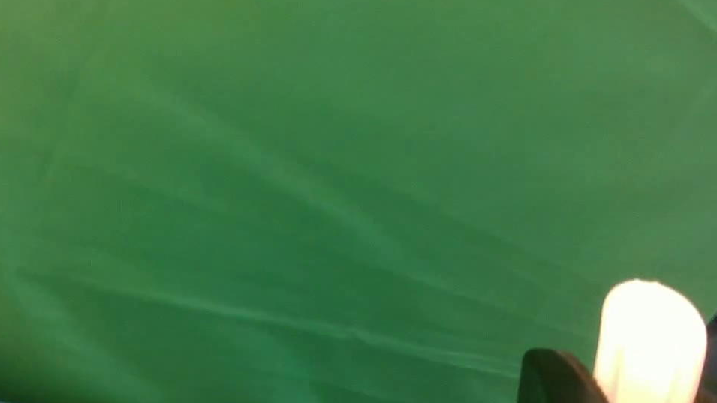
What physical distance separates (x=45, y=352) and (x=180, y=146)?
0.115 metres

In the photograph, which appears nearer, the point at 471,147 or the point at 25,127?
the point at 25,127

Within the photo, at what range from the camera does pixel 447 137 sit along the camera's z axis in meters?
0.312

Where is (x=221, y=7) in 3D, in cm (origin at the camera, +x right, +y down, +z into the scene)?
(-4.9, -6.9, 24.2)

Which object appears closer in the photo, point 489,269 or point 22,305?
point 22,305

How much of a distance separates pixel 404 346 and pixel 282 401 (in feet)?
0.240

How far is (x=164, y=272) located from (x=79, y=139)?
73 mm

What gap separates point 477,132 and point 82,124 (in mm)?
171

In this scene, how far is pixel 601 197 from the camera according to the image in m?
0.372

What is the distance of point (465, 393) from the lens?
41.2 cm

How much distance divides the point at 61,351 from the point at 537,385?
253 millimetres

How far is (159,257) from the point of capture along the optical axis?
0.947 ft

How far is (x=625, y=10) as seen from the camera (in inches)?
12.42

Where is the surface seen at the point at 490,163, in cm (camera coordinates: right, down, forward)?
(6.4, -1.8, 33.0)

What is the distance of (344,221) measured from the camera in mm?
317

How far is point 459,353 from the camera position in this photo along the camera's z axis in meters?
0.393

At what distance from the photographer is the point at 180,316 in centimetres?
31.1

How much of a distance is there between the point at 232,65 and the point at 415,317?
0.587ft

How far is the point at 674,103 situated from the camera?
35.7 cm

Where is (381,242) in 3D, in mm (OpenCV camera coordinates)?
(11, 20, 333)
